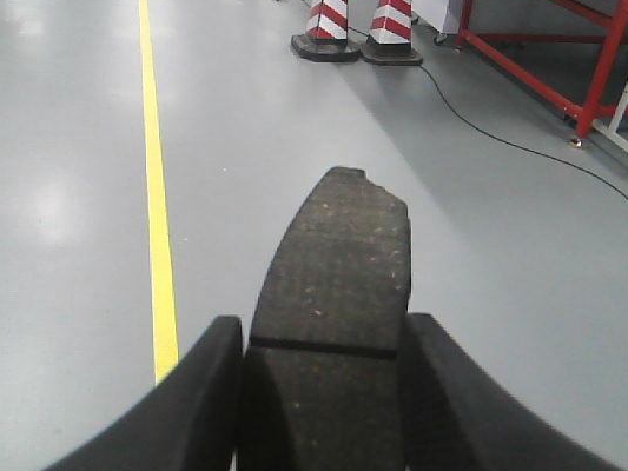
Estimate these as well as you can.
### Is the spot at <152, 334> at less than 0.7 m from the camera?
No.

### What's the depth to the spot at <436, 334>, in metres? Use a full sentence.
The spot at <436, 334> appears at a camera distance of 0.110 m.

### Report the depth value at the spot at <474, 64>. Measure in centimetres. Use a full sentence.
The spot at <474, 64> has a depth from the camera of 352.4 cm.

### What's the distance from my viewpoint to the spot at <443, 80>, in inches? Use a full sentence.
The depth of the spot at <443, 80> is 127.5 in.

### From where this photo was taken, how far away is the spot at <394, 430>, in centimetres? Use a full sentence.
Measured from the camera, the spot at <394, 430> is 11.3 cm away.

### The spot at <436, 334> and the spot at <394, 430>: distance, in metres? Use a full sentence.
A straight line from the spot at <436, 334> to the spot at <394, 430> would be 0.020 m long.

